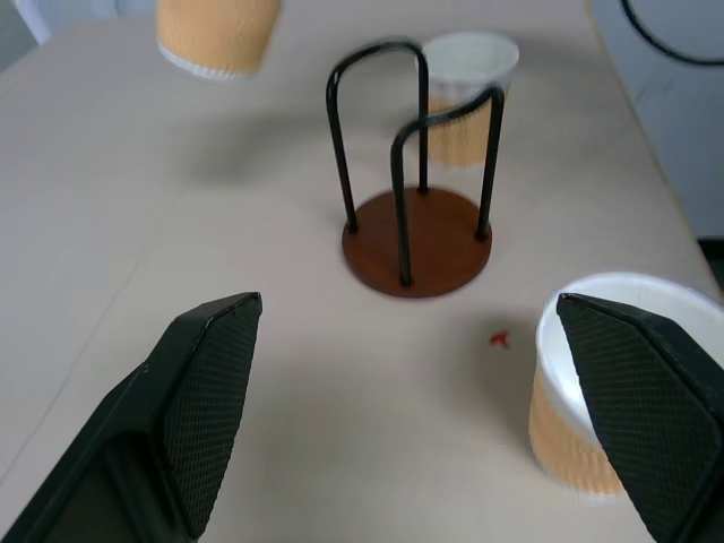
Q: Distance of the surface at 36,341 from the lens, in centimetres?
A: ~30.6 cm
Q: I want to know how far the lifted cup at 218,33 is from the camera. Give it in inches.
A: ~9.9 in
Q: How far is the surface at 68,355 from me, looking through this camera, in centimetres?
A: ~29.4 cm
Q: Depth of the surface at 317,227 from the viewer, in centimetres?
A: ~34.1 cm
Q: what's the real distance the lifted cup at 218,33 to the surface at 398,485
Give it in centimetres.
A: ~26.2 cm
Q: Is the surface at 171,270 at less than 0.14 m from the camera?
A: No
